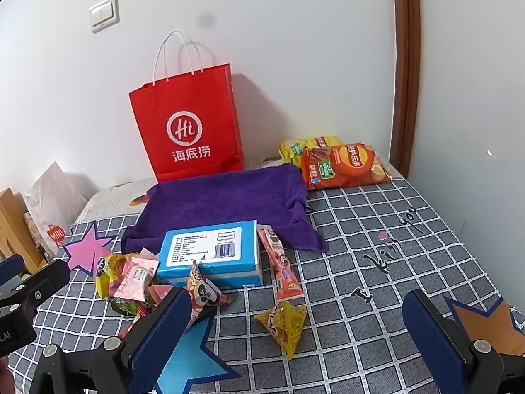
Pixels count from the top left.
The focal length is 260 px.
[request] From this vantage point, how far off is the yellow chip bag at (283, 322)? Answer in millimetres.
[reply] About 267 mm.
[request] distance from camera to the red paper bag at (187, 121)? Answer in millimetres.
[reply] About 491 mm.
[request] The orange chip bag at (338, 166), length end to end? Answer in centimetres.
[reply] About 17.7 cm.
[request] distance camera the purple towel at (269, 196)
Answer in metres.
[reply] About 0.534 m.
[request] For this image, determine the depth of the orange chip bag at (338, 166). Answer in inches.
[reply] About 21.2 in.
